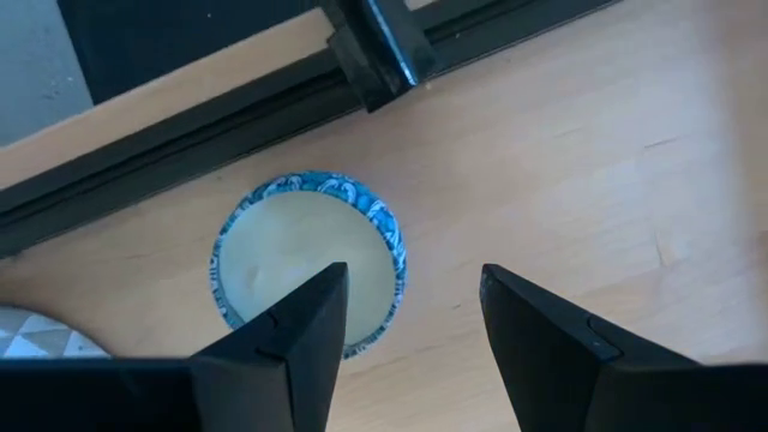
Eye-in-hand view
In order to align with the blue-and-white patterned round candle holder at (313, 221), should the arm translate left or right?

left

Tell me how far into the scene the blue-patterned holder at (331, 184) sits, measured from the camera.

approx. 12 centimetres

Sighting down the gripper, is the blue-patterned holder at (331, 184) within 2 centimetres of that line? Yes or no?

no

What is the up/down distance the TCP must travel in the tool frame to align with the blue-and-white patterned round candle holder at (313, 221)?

1 centimetre up

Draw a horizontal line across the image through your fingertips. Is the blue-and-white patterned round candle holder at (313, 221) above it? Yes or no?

yes

